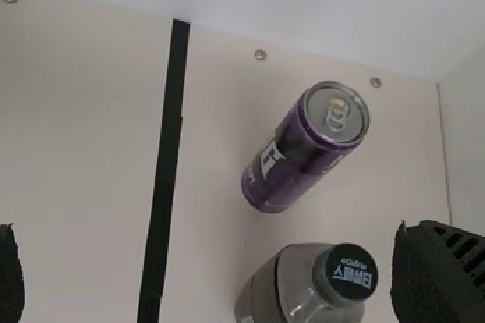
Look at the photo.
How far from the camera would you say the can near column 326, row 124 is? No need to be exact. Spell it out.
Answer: forty centimetres
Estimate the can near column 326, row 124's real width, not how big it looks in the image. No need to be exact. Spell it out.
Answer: five centimetres
